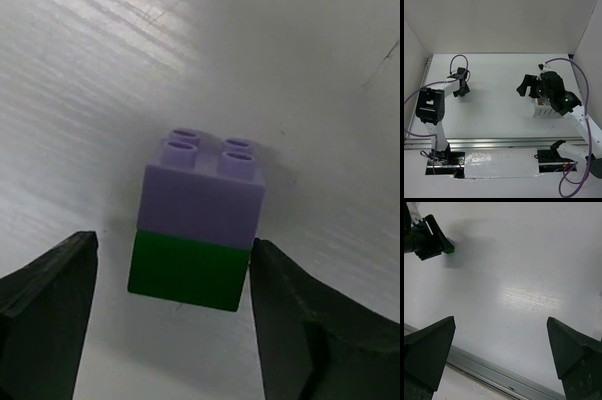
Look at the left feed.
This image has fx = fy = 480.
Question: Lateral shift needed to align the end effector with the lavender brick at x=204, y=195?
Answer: 1.0 centimetres to the right

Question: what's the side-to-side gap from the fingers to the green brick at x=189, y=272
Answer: 0.6 centimetres to the right

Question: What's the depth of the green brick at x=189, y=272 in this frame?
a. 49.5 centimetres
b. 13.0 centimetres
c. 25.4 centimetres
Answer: b

